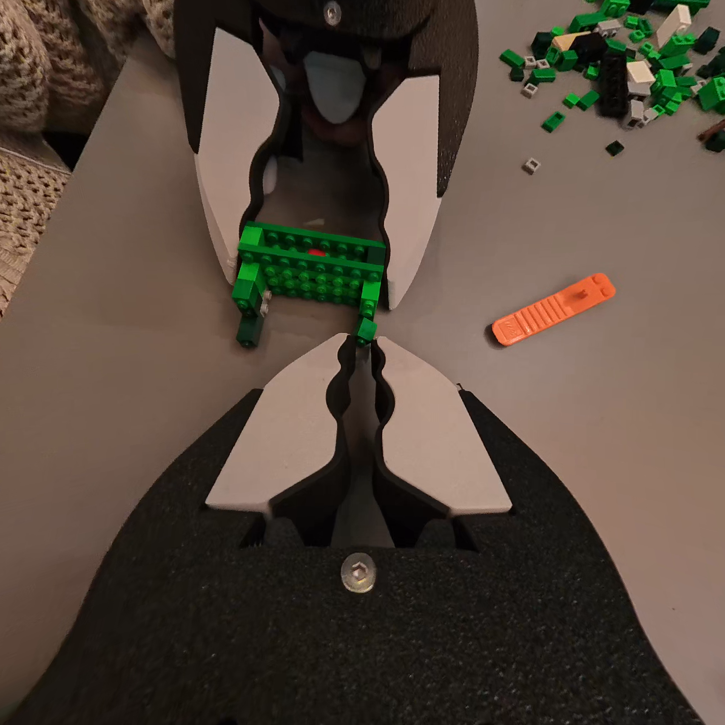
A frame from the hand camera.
[request] How much distance separates the camera from pixel column 407, row 189? No need to be exact.
[reply] 13 cm
[request] Which one is closer to the lens, pixel column 384, row 452 or pixel column 556, row 168, in this image?
[reply] Pixel column 384, row 452
[request] If you measured straight from pixel column 556, row 168 to pixel column 583, row 150 with a ruler, what would you get? No need to be exact.
[reply] 3 cm
[request] Pixel column 59, row 625 — depth? No need to be exact.
[reply] 12 cm
